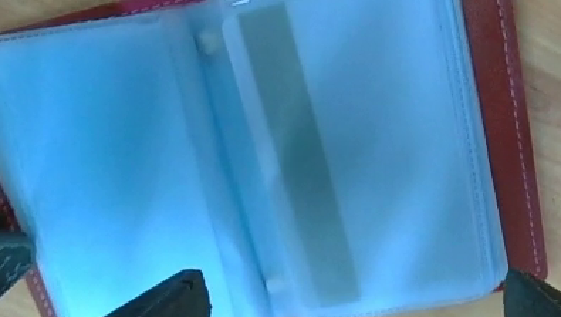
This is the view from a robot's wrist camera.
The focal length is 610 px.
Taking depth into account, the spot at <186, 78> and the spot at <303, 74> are 3.2 cm apart.
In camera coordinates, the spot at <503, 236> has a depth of 17.0 cm.
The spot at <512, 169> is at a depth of 16.8 cm.
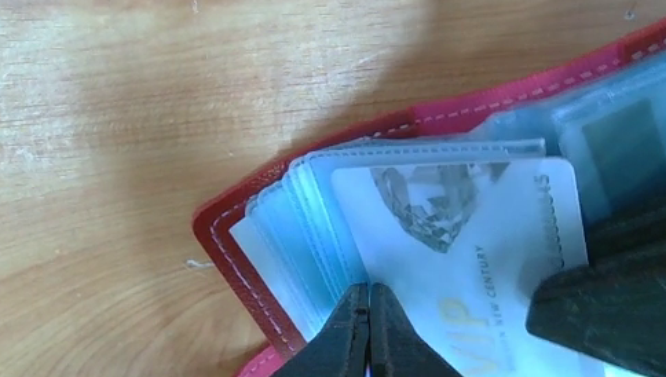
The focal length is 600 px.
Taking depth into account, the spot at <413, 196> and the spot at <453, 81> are 3.3 cm apart.
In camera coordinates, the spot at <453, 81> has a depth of 14.5 cm.
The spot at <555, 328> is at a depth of 11.3 cm.
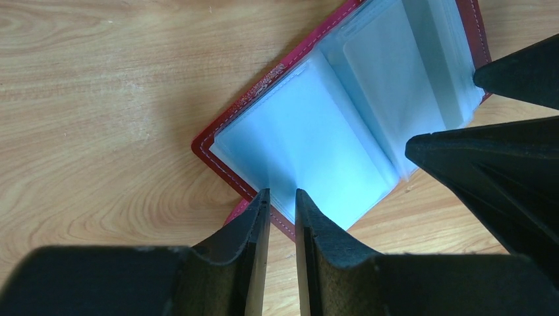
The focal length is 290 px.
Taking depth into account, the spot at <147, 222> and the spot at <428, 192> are 17.6 cm apart.
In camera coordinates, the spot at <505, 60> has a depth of 14.5 cm.
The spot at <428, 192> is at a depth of 19.5 cm.
